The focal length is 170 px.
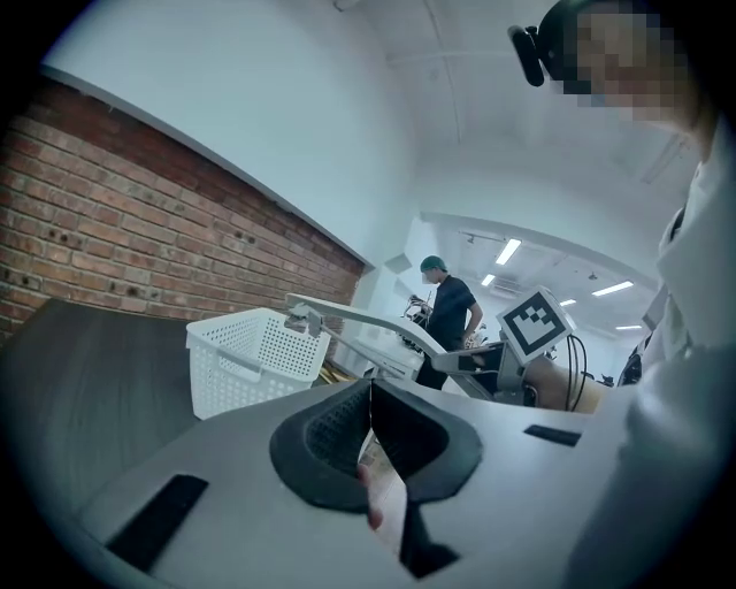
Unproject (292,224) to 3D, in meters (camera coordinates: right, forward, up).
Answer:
(-0.448, 0.923, 0.407)

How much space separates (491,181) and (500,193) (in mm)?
181

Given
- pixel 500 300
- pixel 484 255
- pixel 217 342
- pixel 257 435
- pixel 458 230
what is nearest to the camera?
pixel 257 435

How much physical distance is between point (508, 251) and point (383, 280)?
3.049m

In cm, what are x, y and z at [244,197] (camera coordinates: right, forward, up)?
(-58.5, 64.4, 45.5)

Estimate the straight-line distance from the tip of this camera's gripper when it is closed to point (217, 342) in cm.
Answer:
40.7

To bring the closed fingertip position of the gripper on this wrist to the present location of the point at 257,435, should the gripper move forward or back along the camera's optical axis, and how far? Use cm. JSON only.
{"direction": "back", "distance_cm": 6.4}

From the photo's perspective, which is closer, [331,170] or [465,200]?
[331,170]

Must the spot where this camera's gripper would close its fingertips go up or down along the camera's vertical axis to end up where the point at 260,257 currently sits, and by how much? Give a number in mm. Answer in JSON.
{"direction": "up", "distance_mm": 251}

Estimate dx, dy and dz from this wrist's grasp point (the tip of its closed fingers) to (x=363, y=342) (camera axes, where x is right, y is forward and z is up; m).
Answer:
(-0.056, 1.319, -0.349)

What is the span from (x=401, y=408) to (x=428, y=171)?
2.265 metres

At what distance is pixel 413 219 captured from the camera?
5.163 ft

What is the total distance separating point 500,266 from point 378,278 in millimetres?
4197

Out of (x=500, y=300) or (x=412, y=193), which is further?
(x=500, y=300)

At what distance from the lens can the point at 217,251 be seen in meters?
0.622

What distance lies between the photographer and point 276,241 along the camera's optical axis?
2.854ft

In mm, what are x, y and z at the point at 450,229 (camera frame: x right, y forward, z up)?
(1680, 3307, 1360)

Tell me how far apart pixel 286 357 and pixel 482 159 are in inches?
96.87

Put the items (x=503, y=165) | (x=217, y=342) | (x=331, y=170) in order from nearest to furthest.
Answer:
(x=217, y=342) → (x=331, y=170) → (x=503, y=165)

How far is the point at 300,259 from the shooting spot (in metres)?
1.047

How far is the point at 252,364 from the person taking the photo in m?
0.220

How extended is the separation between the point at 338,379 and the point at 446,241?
404.0 centimetres

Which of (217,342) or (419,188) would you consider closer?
(217,342)

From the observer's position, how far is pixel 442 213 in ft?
5.111

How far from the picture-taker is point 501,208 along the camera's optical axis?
1307 millimetres

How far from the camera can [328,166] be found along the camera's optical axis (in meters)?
0.845

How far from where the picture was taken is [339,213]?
1042 mm
